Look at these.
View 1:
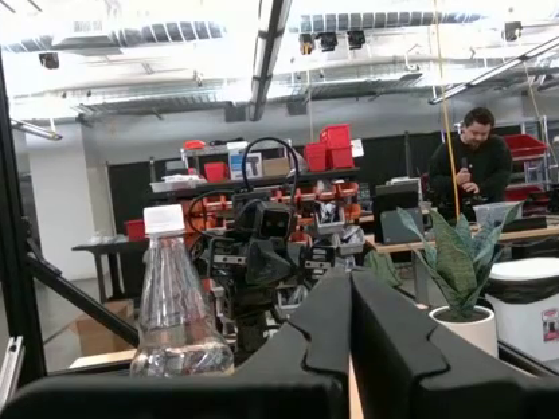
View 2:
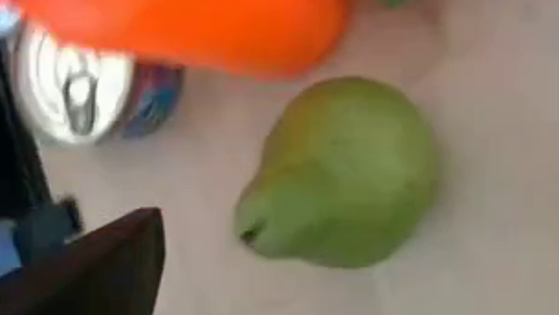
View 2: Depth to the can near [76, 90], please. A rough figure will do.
0.3 metres
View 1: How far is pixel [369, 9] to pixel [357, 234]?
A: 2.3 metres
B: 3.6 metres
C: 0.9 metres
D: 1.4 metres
A
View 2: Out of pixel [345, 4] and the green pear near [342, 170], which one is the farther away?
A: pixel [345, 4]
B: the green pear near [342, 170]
A
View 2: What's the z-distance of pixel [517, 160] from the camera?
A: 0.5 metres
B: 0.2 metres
B
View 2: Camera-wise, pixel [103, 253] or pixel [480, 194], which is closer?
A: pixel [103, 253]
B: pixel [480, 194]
A
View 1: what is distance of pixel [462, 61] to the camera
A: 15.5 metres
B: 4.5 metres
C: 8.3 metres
B
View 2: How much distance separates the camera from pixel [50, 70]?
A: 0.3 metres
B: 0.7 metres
A
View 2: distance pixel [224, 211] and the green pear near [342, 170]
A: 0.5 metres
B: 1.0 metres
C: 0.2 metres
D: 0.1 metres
D
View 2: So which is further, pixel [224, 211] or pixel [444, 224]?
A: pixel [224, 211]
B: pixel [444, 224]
A
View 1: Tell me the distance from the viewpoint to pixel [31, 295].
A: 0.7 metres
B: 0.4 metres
A
